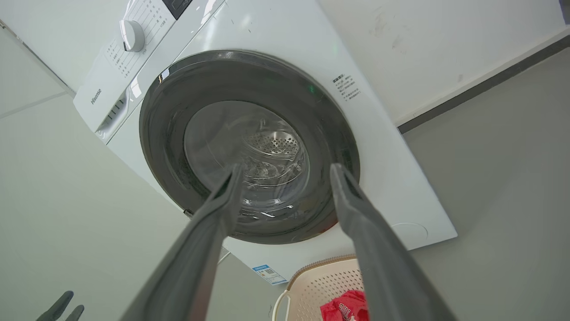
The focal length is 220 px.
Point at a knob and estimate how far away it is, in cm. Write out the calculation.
Location: (131, 29)
Edge pixels: (122, 37), (143, 32)
Span in pixels = √((143 - 122)² + (37 - 32)²) = 22 px
True span ≈ 4.0 cm
Distance from the camera = focal length × true span / span in pixels = 220 × 4.0 / 22 = 40.0 cm
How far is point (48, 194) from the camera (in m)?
0.92
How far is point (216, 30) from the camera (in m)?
0.37
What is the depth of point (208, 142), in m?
0.53
